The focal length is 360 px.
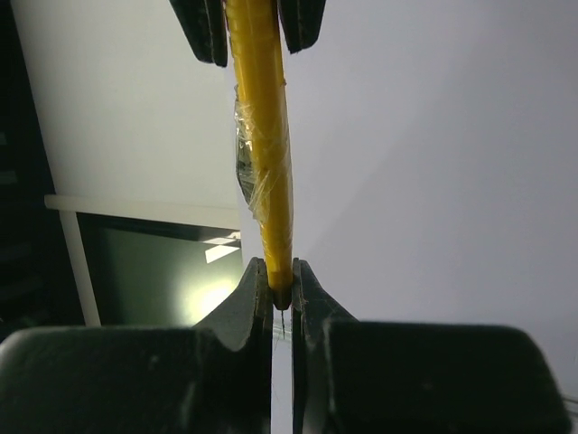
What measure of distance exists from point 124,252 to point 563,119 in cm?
187.9

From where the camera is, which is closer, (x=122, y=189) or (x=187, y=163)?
(x=187, y=163)

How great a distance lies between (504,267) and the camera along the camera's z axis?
2.011ft

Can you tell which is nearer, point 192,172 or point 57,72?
point 192,172

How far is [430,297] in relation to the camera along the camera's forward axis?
27.38 inches

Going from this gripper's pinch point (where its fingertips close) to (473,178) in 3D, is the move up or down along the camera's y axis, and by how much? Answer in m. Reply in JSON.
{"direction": "up", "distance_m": 0.087}

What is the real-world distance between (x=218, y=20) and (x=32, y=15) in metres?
2.185

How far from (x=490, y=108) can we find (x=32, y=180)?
7.680ft

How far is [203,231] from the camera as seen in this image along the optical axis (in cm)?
149.8

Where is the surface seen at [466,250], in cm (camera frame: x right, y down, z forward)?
(31.9, 5.6, 63.8)

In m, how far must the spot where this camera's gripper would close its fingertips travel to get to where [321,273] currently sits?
0.676

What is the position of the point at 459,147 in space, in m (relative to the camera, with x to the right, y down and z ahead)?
(0.289, -0.121, 0.601)

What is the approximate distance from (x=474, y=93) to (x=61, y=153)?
201.8 centimetres

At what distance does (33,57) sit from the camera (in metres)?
1.760

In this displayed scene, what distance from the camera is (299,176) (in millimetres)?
779

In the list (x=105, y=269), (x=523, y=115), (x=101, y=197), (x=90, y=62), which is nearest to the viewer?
(x=523, y=115)

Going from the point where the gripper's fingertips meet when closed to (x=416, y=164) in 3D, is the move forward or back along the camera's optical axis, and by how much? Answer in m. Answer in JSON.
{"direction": "forward", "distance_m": 0.495}

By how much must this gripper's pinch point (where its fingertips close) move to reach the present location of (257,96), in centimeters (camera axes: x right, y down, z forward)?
(-0.3, -4.4, -7.5)

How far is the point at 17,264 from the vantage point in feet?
6.719

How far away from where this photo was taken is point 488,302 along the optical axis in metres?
0.641

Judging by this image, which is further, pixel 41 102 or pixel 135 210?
pixel 41 102

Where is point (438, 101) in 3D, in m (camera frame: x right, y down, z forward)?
(0.253, -0.199, 0.600)

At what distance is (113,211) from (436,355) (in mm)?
1942

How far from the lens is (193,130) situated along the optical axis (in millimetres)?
1352

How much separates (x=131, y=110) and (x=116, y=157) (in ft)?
0.849

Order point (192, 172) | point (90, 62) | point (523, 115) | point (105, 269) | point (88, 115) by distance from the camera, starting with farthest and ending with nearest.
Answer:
1. point (105, 269)
2. point (88, 115)
3. point (90, 62)
4. point (192, 172)
5. point (523, 115)

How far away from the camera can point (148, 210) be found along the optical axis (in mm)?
1614
